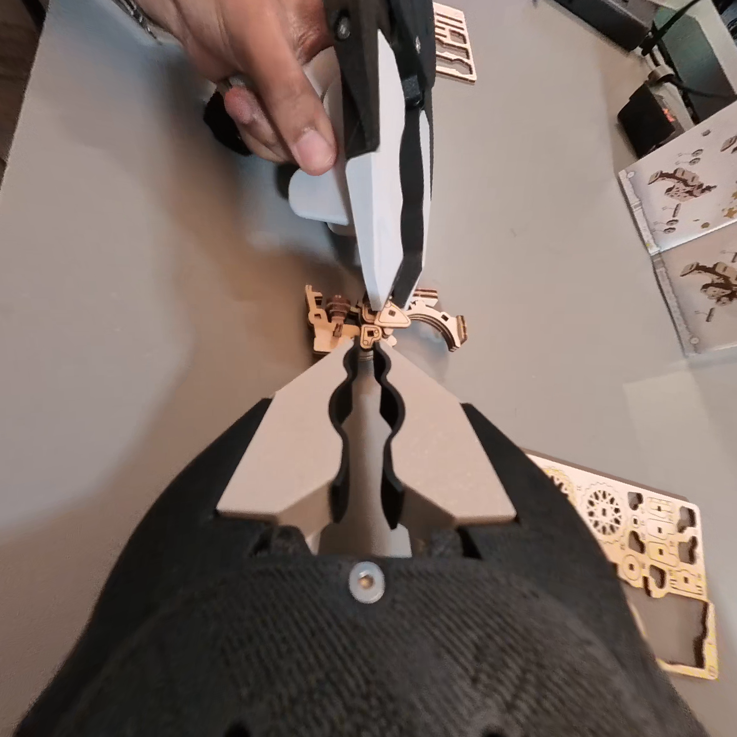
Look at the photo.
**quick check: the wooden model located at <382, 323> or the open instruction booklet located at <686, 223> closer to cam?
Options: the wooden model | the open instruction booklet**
the wooden model

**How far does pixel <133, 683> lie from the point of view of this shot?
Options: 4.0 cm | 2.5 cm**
4.0 cm

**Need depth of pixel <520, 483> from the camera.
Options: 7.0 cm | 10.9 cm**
7.0 cm

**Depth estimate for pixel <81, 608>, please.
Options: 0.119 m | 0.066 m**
0.119 m

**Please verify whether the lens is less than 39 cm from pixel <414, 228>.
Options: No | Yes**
Yes

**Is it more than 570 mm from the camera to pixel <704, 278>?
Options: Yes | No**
No

